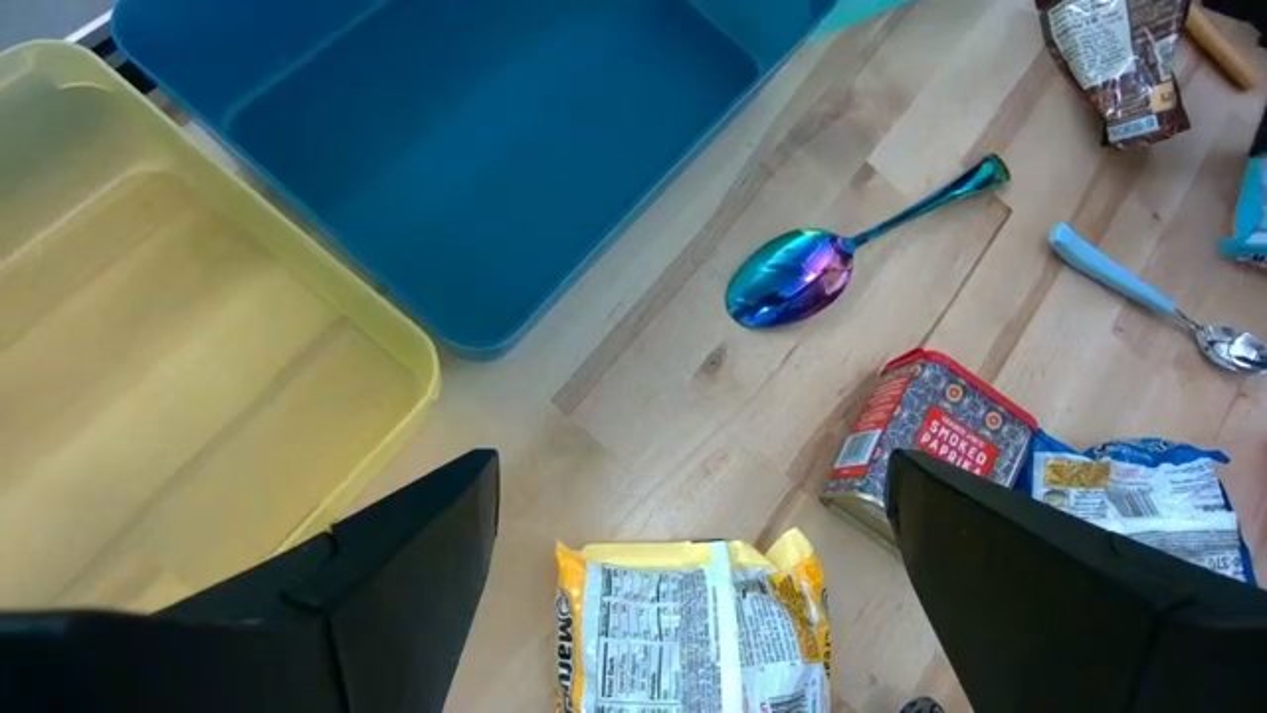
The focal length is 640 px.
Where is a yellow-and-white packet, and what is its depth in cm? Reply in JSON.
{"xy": [691, 614], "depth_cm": 25.2}
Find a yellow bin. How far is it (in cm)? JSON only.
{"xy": [179, 377], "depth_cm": 26.2}
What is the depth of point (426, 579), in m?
0.08
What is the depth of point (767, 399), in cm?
31.6
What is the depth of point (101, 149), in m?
0.27
